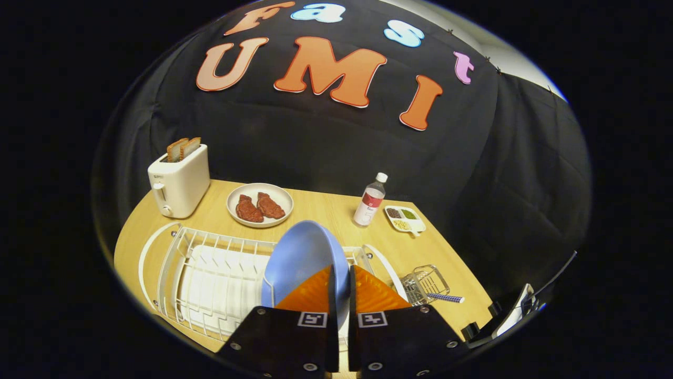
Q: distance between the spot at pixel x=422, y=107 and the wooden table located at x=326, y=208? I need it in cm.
~60.0 cm
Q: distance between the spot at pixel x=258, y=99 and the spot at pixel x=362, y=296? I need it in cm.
~64.5 cm
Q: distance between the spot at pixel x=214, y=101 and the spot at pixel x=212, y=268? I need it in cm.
~61.5 cm
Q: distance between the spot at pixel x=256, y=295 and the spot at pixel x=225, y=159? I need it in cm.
~56.9 cm
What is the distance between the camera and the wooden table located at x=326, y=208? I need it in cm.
54.7 cm.
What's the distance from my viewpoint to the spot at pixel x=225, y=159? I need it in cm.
That's 54.5 cm.
